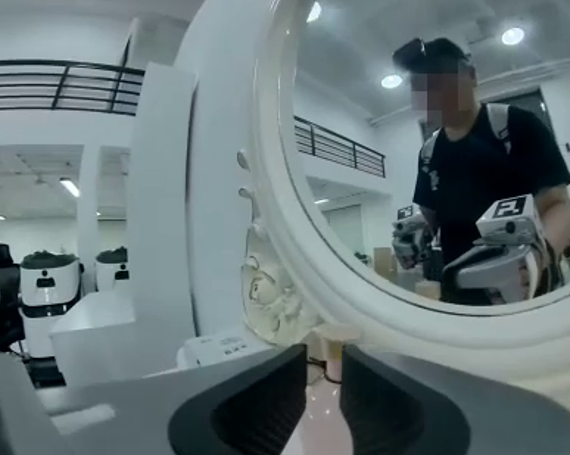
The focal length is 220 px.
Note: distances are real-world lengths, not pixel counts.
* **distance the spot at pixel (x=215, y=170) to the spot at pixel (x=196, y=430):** 0.655 m
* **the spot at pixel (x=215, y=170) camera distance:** 0.638 m
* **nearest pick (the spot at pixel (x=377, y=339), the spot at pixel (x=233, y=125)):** The spot at pixel (x=377, y=339)
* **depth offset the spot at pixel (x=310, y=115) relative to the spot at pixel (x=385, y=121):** -0.688 m
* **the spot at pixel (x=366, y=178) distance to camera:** 4.548 m
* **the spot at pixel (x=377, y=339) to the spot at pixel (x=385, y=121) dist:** 5.477 m
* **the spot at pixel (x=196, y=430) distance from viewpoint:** 0.044 m
